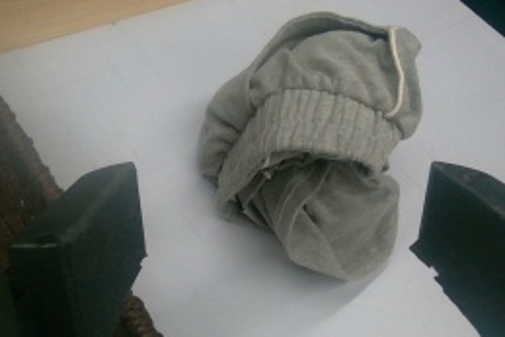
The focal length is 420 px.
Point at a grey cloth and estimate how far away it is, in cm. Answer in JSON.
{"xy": [310, 115], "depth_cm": 22.6}
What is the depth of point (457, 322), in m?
0.303
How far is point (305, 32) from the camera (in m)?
0.272
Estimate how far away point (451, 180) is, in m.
0.093
